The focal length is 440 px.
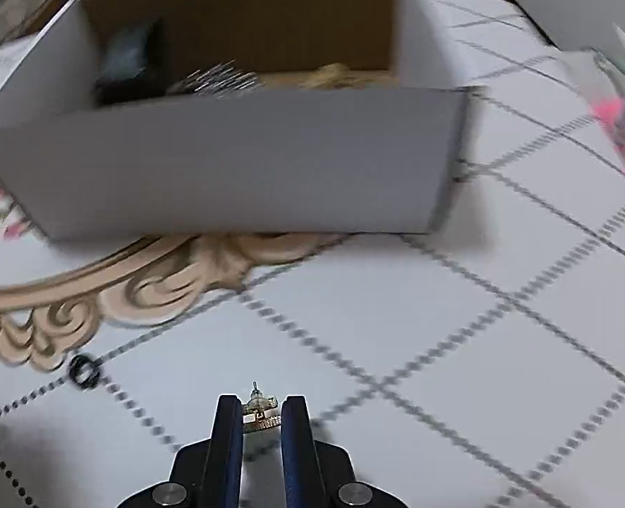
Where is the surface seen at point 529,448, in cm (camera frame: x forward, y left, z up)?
(12.5, -7.7, -6.3)

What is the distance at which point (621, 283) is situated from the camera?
157mm

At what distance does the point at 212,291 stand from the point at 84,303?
56mm

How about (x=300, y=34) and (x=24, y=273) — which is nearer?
(x=24, y=273)

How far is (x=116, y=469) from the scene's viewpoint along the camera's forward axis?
125mm

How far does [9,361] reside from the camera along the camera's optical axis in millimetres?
147

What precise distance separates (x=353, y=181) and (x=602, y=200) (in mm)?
135

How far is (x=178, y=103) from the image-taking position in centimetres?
11.8

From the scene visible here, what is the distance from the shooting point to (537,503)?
11.5 centimetres

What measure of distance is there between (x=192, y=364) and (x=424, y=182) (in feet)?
0.340

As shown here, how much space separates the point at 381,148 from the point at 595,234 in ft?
0.384

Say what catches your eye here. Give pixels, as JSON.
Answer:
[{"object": "gold ring", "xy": [261, 415]}]

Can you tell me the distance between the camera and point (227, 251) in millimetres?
172

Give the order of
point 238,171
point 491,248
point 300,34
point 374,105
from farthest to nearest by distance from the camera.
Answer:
point 300,34 > point 491,248 > point 238,171 > point 374,105

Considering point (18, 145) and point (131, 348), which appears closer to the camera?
point (18, 145)

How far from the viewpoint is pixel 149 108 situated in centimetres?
11.9

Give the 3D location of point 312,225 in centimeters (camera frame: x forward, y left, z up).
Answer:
(17.1, 0.0, 1.1)

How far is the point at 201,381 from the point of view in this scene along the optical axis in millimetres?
143
